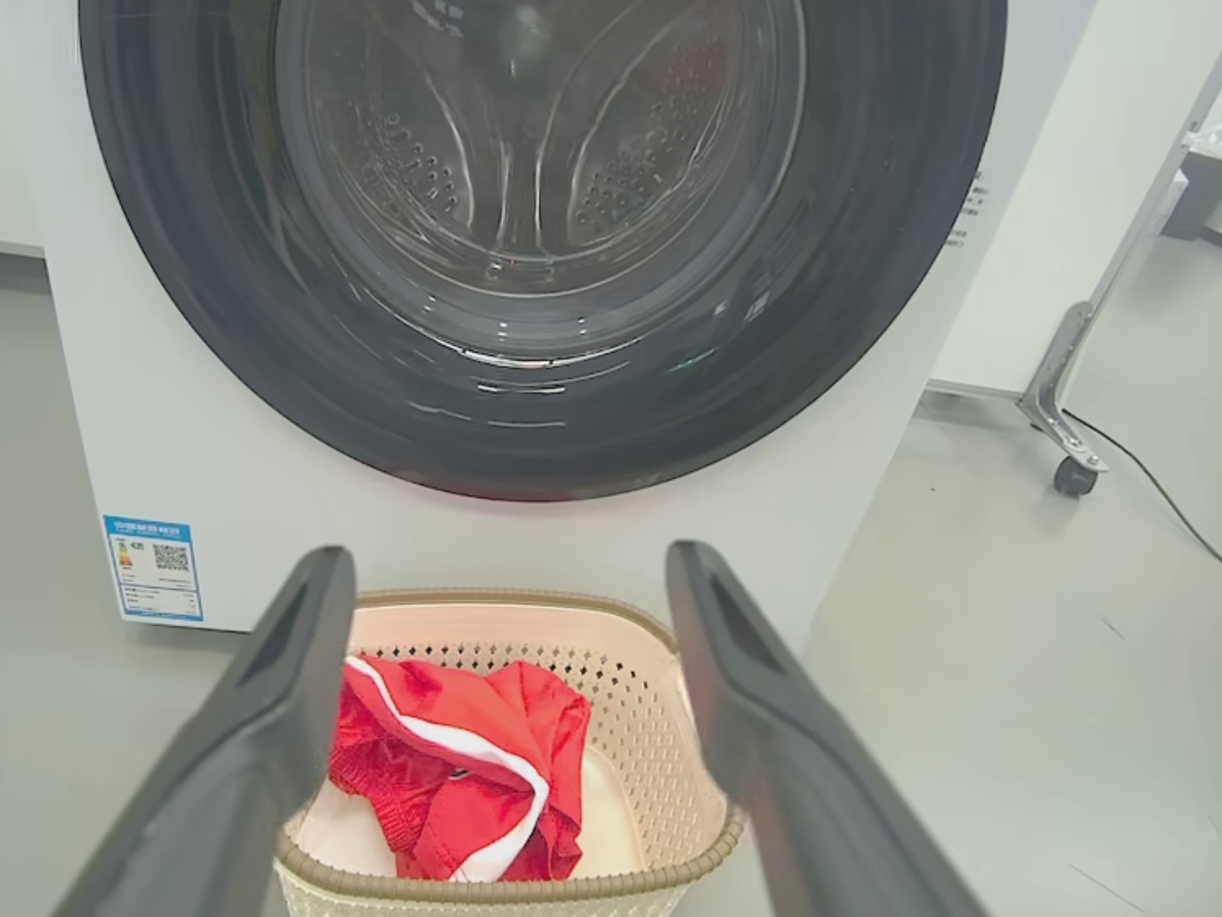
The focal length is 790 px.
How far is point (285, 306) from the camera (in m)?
0.439
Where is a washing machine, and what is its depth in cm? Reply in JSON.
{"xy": [530, 138], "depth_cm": 41.7}
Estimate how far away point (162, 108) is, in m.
0.374
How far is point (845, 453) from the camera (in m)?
0.503
